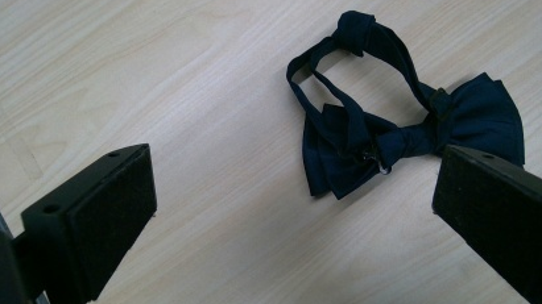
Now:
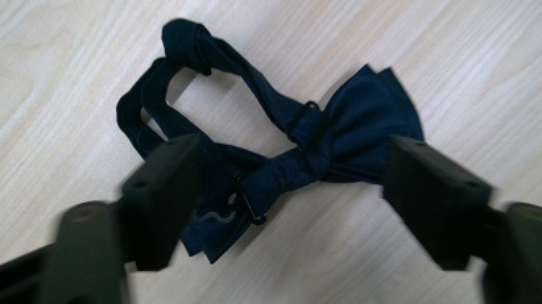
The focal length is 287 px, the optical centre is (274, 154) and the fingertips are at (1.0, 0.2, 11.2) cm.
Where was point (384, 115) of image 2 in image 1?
[495, 112]
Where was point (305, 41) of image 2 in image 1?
[432, 50]
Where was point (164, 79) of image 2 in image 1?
[320, 55]
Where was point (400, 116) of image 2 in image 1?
[507, 115]
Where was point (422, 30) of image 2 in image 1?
[530, 57]
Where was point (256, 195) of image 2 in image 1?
[386, 150]
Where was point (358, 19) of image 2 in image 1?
[477, 40]
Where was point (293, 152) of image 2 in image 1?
[422, 125]
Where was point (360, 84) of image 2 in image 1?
[478, 86]
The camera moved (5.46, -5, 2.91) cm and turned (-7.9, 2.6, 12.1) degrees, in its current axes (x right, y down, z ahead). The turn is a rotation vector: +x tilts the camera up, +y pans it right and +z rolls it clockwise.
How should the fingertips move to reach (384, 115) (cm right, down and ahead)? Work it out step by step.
Same point in image 1: (495, 112)
Lens distortion: small
Corrected for the turn = (495, 112) rotated by (7.9, -2.6, -12.1) degrees = (466, 28)
Shift in y = 28 - 115 = -87 px
Pixels from centre = 28 - 154 = -126 px
Depth = (focal length * move down - pixels from centre * move ahead) / shift = (287 * (-5) - (-126) * 2.91) / (-87) = (-1435 - (-366.66)) / (-87) = -1068.34 / (-87) = 12.3 cm
Right of the camera = (x - centre x) * depth / focal length = (384 - 274) * 12.3 / 287 = 4.7 cm
Down from the camera = (y - centre y) * depth / focal length = (115 - 154) * 12.3 / 287 = -1.7 cm
From the fingertips = (right, down, depth) - fingertips = (4.7, -1.7, 12.3) - (1.0, 0.2, 11.2) = (3.7, -1.9, 1.1) cm
Would the fingertips close on that exact spot? no
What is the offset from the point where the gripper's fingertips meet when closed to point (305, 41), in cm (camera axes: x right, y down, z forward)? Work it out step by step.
Same point in image 1: (432, 50)
Lens distortion: small
Corrected for the turn = (432, 50) rotated by (7.9, -2.6, -12.1) degrees = (395, -26)
Shift in x = 395 - 305 = 90 px
Pixels from centre = 395 - 274 = 121 px
Depth = (focal length * move right - pixels from centre * move ahead) / shift = (287 * 5.46 - 121 * 2.91) / 90 = (1567.02 - 352.11) / 90 = 1214.91 / 90 = 13.5 cm
Right of the camera = (x - centre x) * depth / focal length = (305 - 274) * 13.5 / 287 = 1.5 cm
Down from the camera = (y - centre y) * depth / focal length = (41 - 154) * 13.5 / 287 = -5.3 cm
From the fingertips = (right, down, depth) - fingertips = (1.5, -5.3, 13.5) - (1.0, 0.2, 11.2) = (0.5, -5.5, 2.3) cm
Would the fingertips close on that exact spot? no
